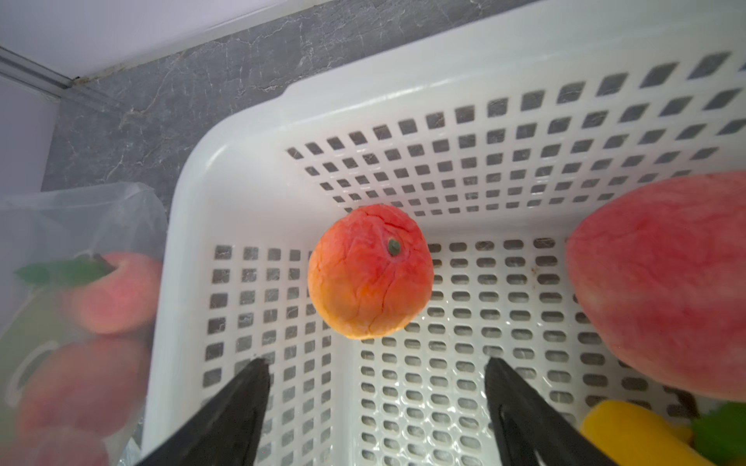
### How far is the basket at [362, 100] from the end of the gripper fingers? Measure in cm. Digits only.
9.1

### alignment move for the peach? Measure in cm. Digits only. Count right and down as positive.
-0.3, -2.0

### Please estimate how far the peach lies ahead of the gripper tips along its pointing axis. Measure in cm. Digits only.
3.3

